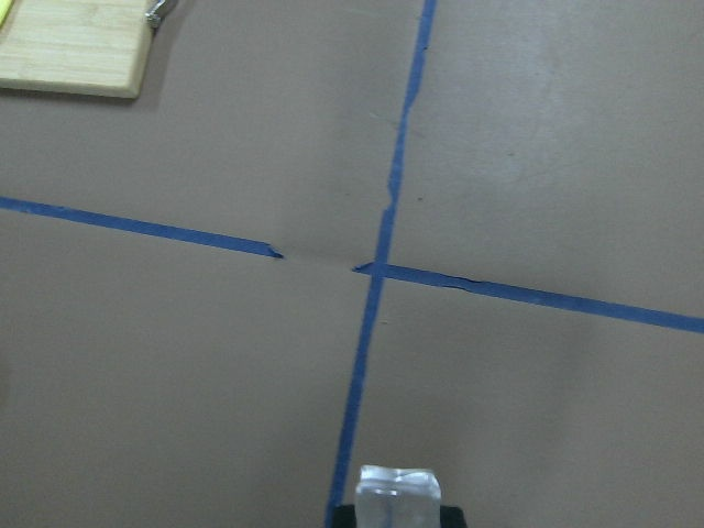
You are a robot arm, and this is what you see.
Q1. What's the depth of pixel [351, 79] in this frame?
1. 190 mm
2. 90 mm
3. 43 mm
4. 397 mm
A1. 4. 397 mm

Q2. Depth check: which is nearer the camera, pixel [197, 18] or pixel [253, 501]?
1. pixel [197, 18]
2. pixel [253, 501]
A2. 2. pixel [253, 501]

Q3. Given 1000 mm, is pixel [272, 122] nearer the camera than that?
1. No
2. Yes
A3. 2. Yes

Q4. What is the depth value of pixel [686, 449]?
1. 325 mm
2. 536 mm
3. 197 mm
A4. 1. 325 mm

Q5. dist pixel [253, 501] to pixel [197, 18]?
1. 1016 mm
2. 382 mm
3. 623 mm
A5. 2. 382 mm

